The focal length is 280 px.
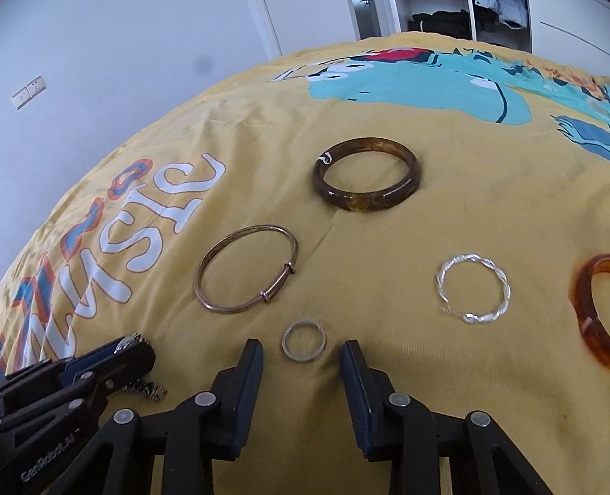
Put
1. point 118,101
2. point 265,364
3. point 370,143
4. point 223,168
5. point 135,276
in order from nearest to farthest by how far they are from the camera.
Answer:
point 265,364, point 135,276, point 370,143, point 223,168, point 118,101

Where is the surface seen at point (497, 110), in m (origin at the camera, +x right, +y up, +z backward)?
(0.213, 0.161, -0.225)

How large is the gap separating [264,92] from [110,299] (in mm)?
393

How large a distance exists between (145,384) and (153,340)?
2.7 centimetres

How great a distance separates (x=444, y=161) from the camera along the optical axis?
0.569ft

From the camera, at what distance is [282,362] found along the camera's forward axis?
0.368 feet

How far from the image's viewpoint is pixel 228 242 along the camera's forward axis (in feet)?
0.58

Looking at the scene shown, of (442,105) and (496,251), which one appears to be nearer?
(496,251)

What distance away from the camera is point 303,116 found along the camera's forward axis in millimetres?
283

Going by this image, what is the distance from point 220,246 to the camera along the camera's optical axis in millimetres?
178

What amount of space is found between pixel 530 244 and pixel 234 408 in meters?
0.16

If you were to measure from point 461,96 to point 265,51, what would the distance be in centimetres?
219.9

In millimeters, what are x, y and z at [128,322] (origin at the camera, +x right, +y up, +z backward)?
(-112, -44, -143)

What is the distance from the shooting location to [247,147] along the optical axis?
262mm

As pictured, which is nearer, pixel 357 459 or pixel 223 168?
pixel 357 459

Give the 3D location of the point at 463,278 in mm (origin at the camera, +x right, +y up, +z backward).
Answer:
(76, -13, -116)

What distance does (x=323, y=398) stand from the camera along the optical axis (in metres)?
0.10

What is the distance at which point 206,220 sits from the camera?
19.9 centimetres

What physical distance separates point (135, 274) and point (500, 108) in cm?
39.9

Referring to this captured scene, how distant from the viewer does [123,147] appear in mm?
529

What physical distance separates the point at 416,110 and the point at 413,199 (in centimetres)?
14.6

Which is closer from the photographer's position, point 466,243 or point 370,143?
point 466,243

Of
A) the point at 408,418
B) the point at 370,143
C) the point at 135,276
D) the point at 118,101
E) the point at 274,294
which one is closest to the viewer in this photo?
the point at 408,418
